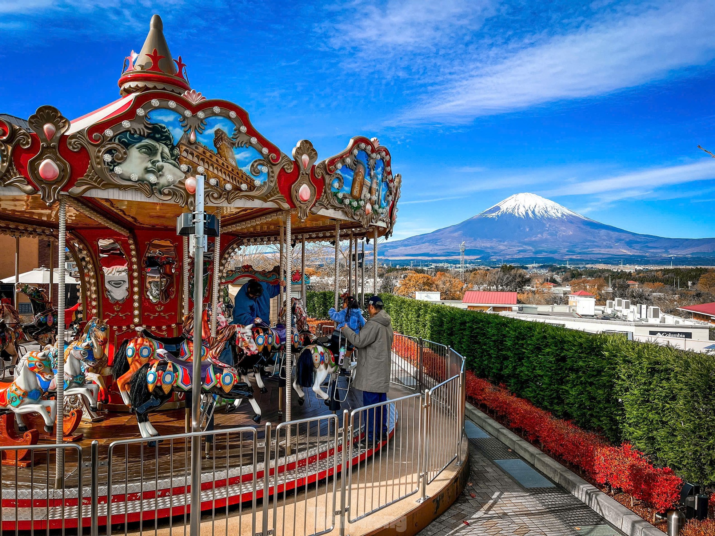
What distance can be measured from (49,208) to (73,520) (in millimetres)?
4290

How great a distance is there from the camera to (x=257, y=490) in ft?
16.3

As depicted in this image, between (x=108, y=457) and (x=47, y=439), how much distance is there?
3497 millimetres

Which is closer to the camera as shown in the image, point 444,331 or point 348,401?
point 348,401

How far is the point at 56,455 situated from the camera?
4656 mm

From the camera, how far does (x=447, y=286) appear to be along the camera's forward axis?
67188 mm

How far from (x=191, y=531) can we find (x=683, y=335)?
1278 inches

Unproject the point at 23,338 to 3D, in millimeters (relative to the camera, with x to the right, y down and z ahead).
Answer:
(-7851, 1654, 11508)

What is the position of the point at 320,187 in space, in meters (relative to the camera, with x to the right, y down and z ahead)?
(-0.47, -1.02, 6.21)

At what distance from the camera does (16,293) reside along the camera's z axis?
38.3 ft

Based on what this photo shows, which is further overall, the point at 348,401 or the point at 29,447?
the point at 348,401

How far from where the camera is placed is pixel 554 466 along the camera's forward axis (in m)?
6.43

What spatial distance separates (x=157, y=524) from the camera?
4.31 meters

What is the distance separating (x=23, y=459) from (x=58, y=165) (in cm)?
320

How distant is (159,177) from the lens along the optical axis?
16.6 ft

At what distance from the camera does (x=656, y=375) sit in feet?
18.9

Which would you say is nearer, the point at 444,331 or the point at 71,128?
the point at 71,128

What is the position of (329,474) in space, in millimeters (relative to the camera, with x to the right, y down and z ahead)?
(-317, 2316, 5504)

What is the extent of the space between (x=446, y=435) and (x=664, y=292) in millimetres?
86040

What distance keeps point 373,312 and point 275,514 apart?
290 centimetres

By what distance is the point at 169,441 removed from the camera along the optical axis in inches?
241

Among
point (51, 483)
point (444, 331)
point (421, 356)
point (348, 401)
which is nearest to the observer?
point (51, 483)

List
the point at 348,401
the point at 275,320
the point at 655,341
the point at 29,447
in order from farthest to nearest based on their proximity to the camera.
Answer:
the point at 275,320, the point at 348,401, the point at 655,341, the point at 29,447
